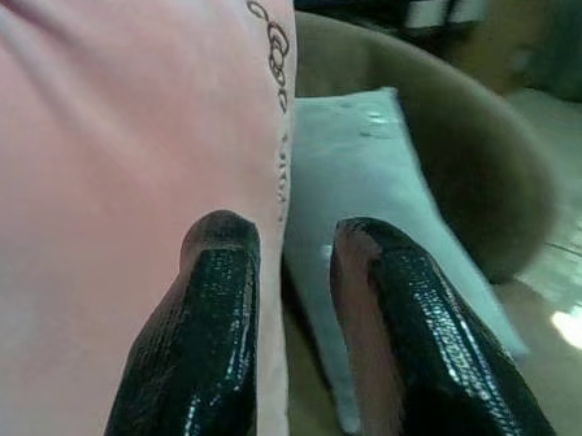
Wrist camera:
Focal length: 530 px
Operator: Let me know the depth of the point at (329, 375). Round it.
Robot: ~55 centimetres
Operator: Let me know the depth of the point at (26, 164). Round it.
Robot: ~17 centimetres
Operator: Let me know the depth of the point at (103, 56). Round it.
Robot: ~18 centimetres
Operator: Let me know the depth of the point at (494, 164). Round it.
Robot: ~79 centimetres
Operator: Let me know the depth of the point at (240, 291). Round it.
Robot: ~7 centimetres
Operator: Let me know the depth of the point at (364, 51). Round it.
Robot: ~81 centimetres
